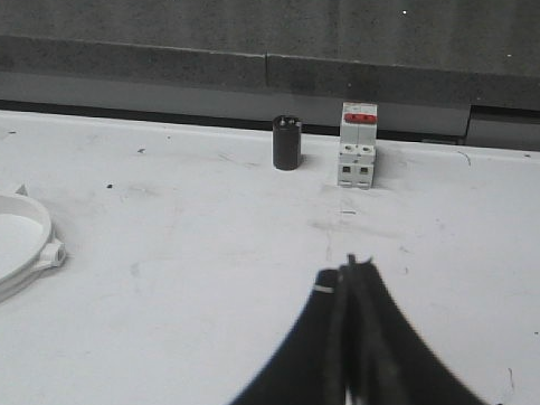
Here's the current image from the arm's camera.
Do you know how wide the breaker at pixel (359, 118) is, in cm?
That'd be about 3.4 cm.

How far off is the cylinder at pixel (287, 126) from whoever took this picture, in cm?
I'd say 54.9 cm.

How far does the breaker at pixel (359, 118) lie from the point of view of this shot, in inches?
20.9 in or so.

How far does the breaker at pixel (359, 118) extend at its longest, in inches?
That's around 3.3 in.

